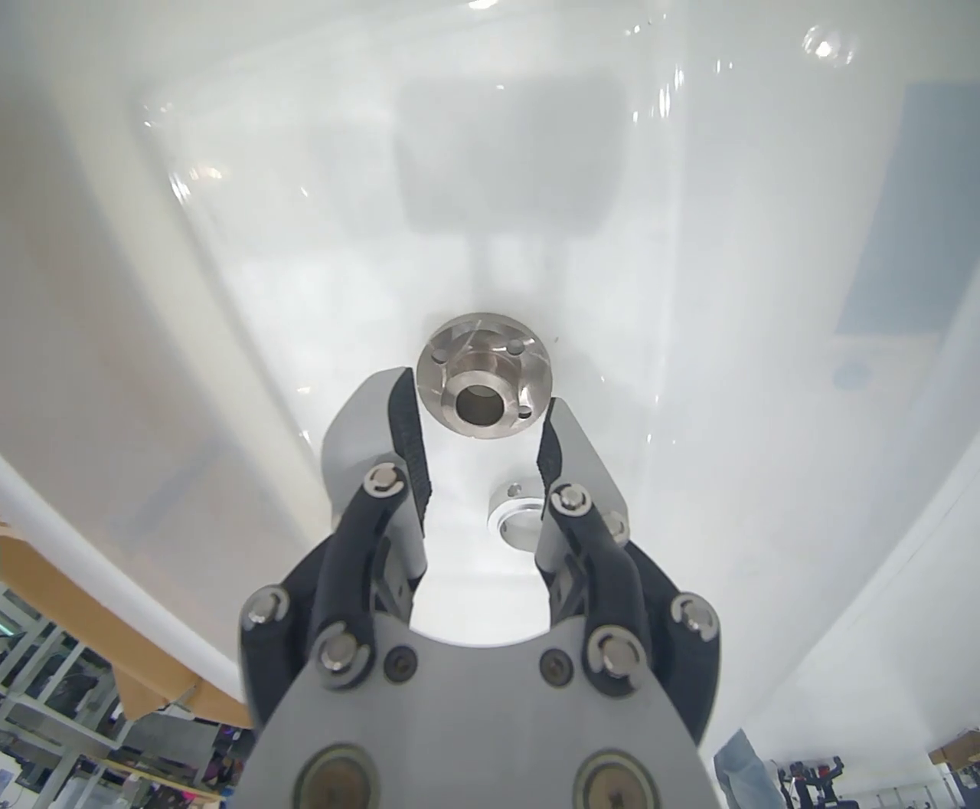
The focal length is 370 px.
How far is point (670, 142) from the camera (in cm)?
10.6
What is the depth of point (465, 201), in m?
0.12
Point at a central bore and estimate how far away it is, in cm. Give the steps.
Pixel: (480, 406)
Edge pixels: (455, 405), (504, 405)
Apparent size = 504 - 455 = 49 px
Actual size ~ 1.8 cm
Depth = focal length * actual size / apparent size = 370 * 1.8 / 49 = 13.6 cm
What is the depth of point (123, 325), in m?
0.14
